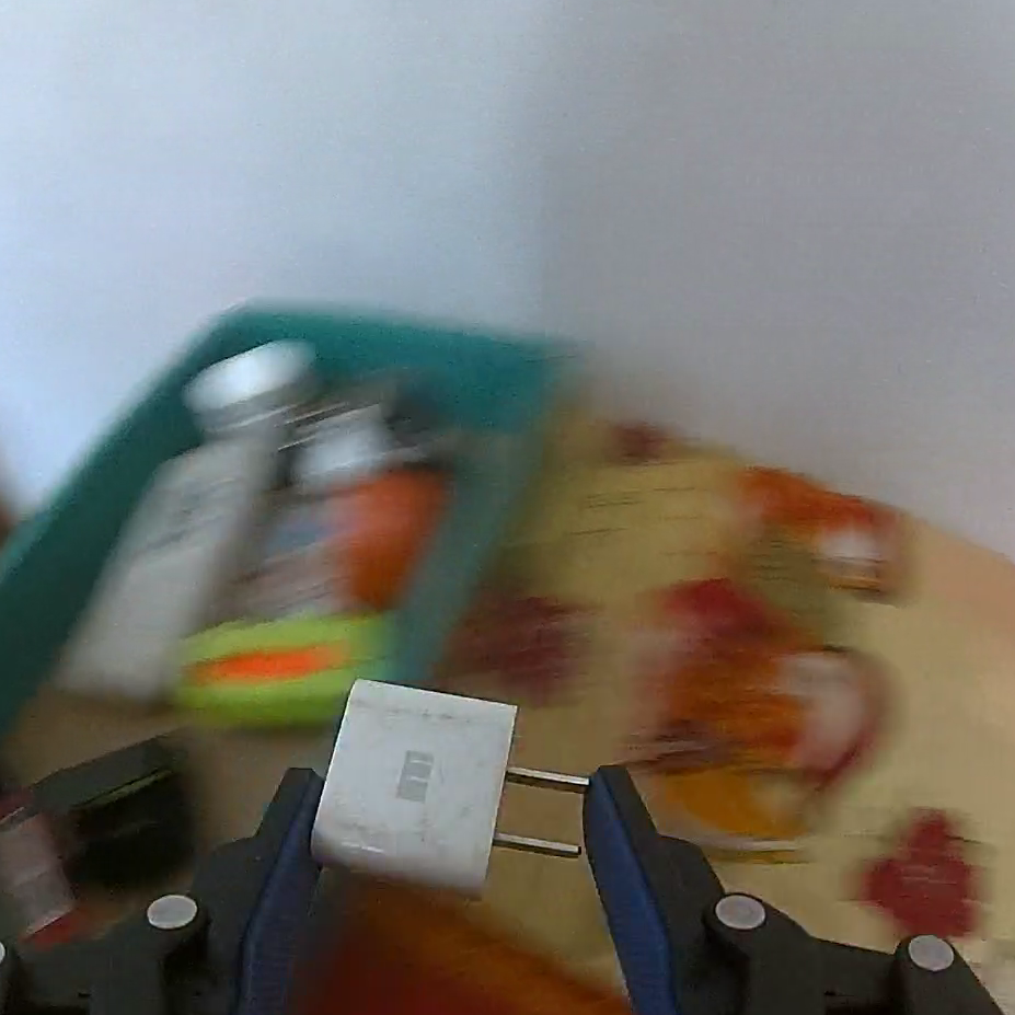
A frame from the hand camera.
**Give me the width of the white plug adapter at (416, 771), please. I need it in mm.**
28 mm

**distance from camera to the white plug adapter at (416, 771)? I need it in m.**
0.105 m

